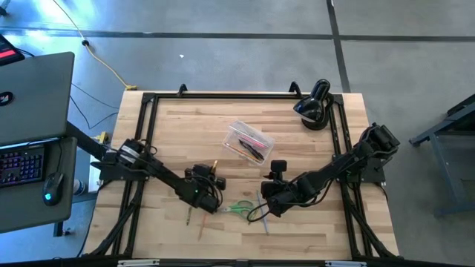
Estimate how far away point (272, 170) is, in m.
0.831
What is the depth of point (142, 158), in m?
0.694
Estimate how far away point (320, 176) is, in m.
0.683
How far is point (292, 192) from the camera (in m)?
0.719
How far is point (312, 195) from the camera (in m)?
0.681
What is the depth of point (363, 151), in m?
0.642
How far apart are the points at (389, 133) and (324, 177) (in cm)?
22.2
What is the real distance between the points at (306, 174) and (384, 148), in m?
0.226
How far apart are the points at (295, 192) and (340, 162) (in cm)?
15.7
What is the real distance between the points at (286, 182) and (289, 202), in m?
0.096
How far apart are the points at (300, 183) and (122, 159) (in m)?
0.518
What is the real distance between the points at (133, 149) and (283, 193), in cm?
46.2
